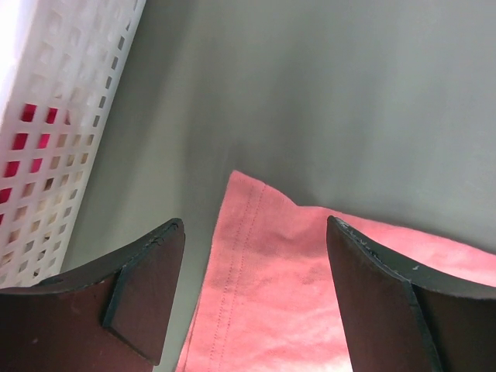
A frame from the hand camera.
Horizontal alignment with the white basket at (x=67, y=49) requires moving which way, left or right? Answer: Left
How far away along the pointing direction is the white basket from the gripper fingertips, in centimetres? No need to be exact. Answer: 3 cm
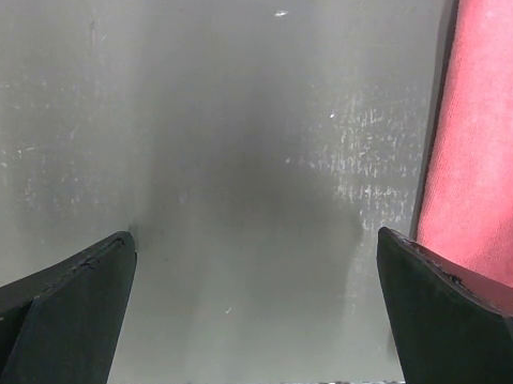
Horizontal alignment with the pink cloth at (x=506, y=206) requires moving which way, left or right? Answer: Right
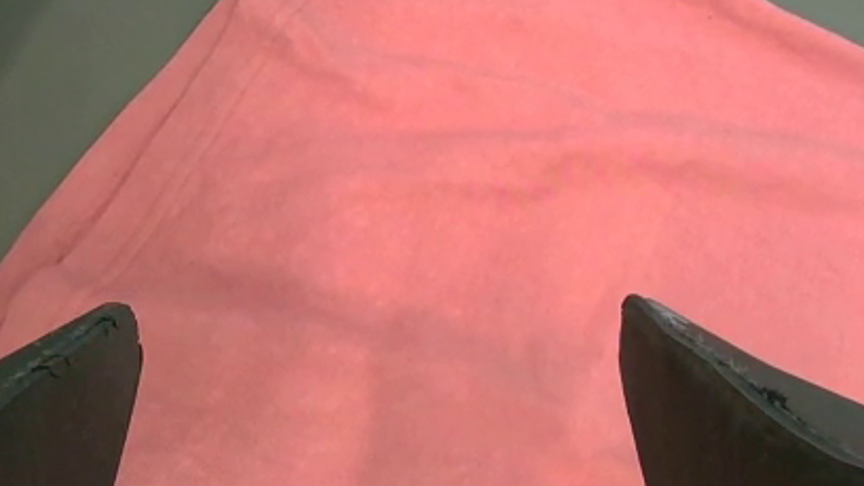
Horizontal alignment with the pink cloth at (x=474, y=119) requires moving which way, left or right? Answer: Right
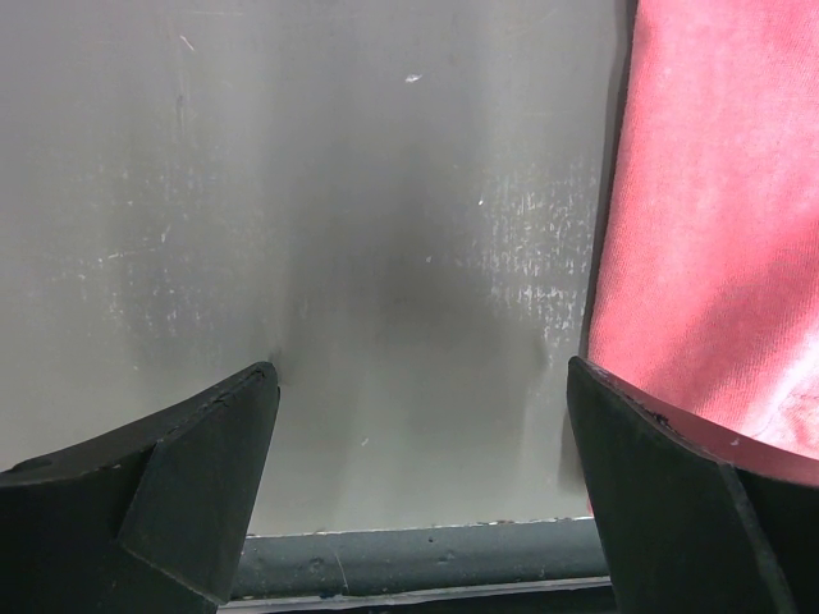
Horizontal alignment with the pink cloth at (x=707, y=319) requires moving which way, left or right? Answer: Right
